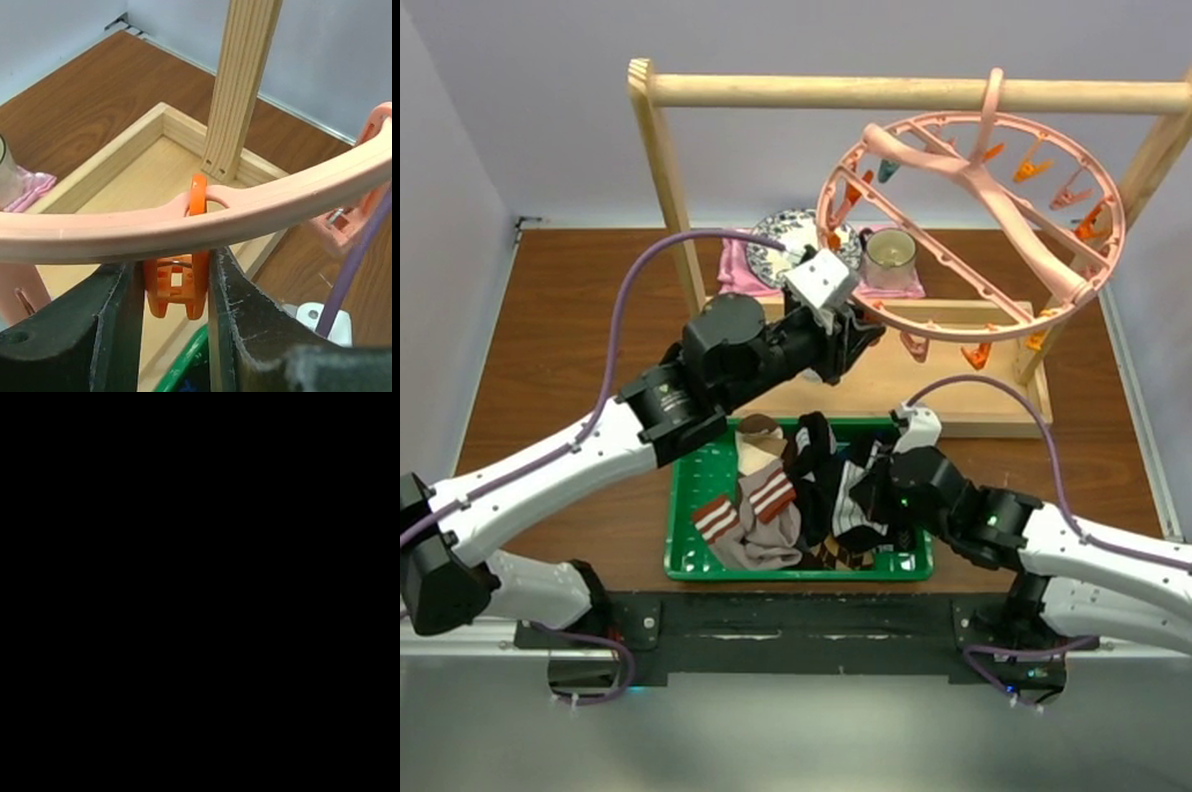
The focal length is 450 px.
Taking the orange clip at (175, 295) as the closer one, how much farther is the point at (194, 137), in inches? 18.7
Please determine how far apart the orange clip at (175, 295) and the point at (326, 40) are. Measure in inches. 24.0
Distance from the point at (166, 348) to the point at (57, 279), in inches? 5.8
